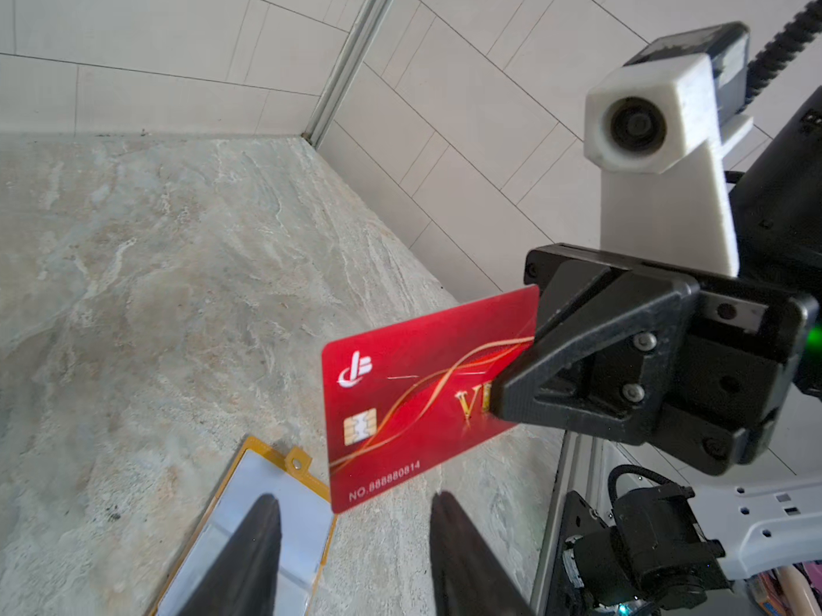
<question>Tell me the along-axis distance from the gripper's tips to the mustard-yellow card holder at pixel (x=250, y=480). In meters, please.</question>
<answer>Around 0.167 meters.</answer>
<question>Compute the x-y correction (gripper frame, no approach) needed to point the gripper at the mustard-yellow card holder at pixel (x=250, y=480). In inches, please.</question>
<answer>Left by 3.3 inches / down by 7.7 inches.</answer>
